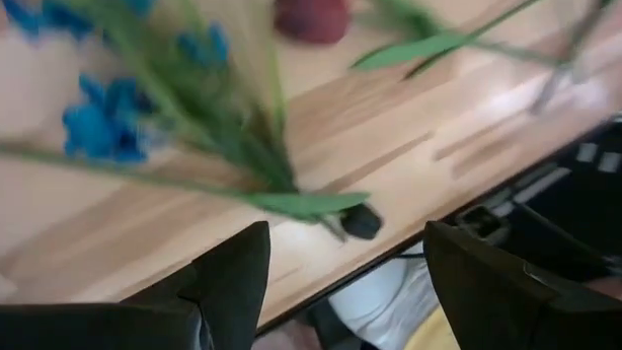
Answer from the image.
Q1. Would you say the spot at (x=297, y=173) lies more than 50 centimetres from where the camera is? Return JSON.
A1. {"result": false}

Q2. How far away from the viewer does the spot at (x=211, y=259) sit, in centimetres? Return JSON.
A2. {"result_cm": 7.7}

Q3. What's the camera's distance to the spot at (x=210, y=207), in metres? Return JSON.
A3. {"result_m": 0.266}

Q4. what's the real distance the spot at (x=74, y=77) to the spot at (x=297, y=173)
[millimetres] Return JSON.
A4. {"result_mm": 166}

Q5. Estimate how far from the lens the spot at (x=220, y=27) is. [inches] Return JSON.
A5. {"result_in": 7.7}

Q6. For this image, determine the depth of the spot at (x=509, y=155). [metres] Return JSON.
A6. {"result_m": 0.406}

